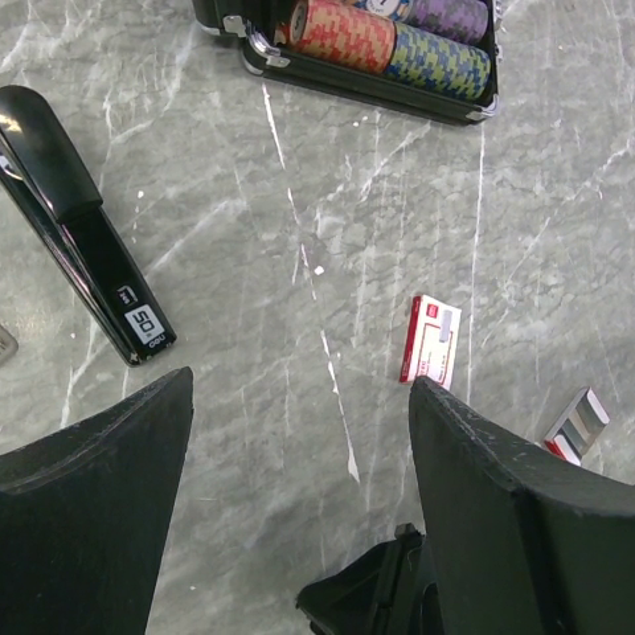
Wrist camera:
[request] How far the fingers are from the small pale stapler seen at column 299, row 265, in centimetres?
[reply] Not found.
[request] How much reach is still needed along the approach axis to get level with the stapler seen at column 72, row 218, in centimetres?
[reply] 11.4
